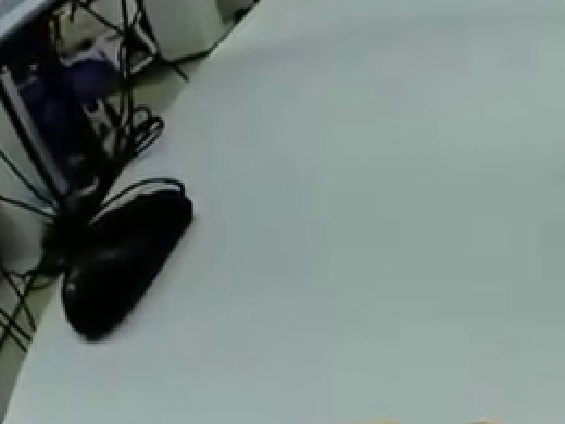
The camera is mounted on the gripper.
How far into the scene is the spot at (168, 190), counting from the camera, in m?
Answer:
0.322 m
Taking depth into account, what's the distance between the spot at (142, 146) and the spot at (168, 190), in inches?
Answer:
5.3 in
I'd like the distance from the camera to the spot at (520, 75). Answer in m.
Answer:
0.318 m
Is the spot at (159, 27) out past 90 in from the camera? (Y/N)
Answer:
Y
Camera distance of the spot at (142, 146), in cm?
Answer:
43.4 cm
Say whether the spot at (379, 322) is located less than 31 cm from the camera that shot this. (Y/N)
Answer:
Y
